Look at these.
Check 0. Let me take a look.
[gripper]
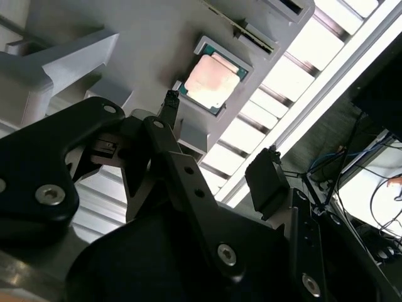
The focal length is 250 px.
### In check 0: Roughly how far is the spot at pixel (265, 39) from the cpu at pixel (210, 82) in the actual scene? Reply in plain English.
The Euclidean distance from the spot at pixel (265, 39) to the cpu at pixel (210, 82) measures 6.2 centimeters.

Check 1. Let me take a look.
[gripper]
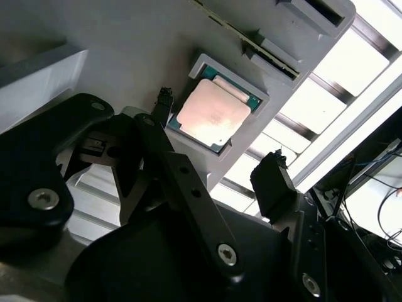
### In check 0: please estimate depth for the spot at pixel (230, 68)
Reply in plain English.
Relative to the camera, the spot at pixel (230, 68) sits at a depth of 23.4 centimeters.

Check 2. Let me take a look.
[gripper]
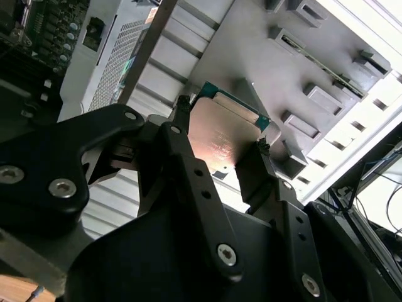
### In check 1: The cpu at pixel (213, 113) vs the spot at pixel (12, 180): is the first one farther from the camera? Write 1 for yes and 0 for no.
1

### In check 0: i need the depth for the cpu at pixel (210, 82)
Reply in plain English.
From the look of it, the cpu at pixel (210, 82) is 23.9 centimeters from the camera.

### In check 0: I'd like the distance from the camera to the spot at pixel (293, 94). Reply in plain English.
The image puts the spot at pixel (293, 94) at a depth of 26.6 centimeters.

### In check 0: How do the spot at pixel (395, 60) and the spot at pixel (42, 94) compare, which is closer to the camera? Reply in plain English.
Of the spot at pixel (395, 60) and the spot at pixel (42, 94), the one in front from the camera's view is the spot at pixel (42, 94).

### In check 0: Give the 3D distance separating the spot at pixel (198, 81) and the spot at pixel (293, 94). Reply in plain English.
The estimated distance from the spot at pixel (293, 94) to the spot at pixel (198, 81) is 10.5 centimeters.

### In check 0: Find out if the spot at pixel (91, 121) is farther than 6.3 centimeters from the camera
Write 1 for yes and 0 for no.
1

